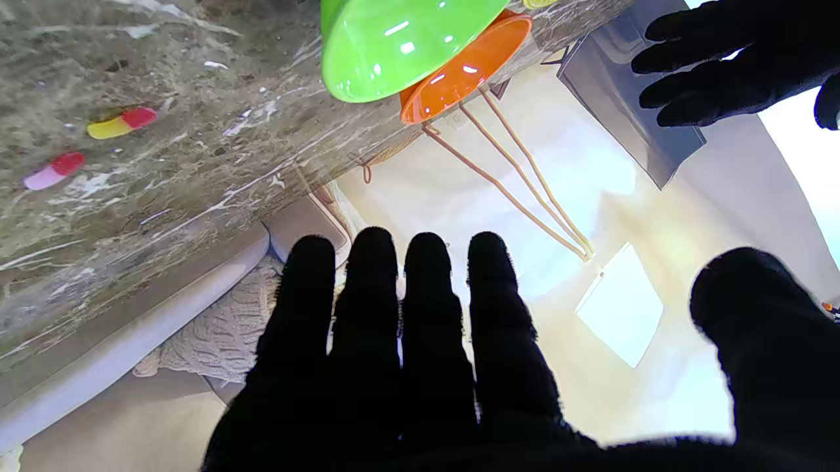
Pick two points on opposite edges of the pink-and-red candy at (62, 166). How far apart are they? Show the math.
Real span ≈ 3.5 cm
Edges: (28, 189), (82, 154)
Span in the image = √((82 - 28)² + (189 - 154)²) = 64 px
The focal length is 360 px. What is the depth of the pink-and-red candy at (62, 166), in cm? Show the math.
Distance = focal length × real span / span in the image = 360 × 3.5 / 64 = 19.7 cm
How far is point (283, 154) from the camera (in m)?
0.369
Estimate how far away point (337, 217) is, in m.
0.584
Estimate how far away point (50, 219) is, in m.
0.231
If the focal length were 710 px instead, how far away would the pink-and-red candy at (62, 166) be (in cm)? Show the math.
Distance = focal length × real span / span in the image = 710 × 3.5 / 64 = 38.8 cm
